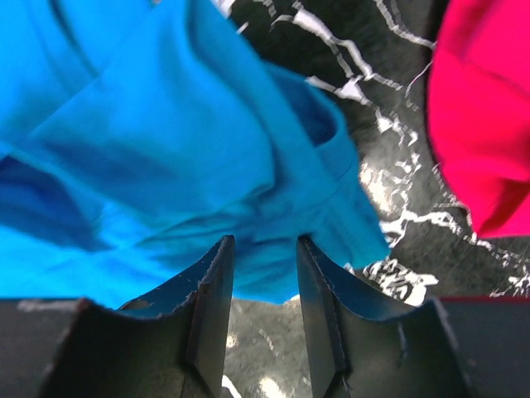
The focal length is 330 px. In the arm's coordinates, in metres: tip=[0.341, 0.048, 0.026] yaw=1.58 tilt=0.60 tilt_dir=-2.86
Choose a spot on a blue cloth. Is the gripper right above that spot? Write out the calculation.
Blue cloth: pixel (153, 141)
Spot straight below the gripper: (266, 240)
Error right in the image ≈ -0.050 m
Error up in the image ≈ 0.046 m
Image right, in the arm's axes = (cos(yaw), sin(yaw)) = (cos(1.58), sin(1.58)) = (-0.009, 1.000)
Image up, in the arm's axes = (-sin(yaw), cos(yaw)) = (-1.000, -0.009)
Move = error right × image right + error up × image up = -0.050 × (-0.009, 1.000) + 0.046 × (-1.000, -0.009) = (-0.046, -0.050) m
Goal = tip + move = (0.341, 0.048) + (-0.046, -0.050) = (0.295, -0.002) m
Length of the move = √((-0.046)² + (-0.050)²) = 0.068 m
Lined up (within 0.02 m)? 0.068 ≥ 0.02, so no
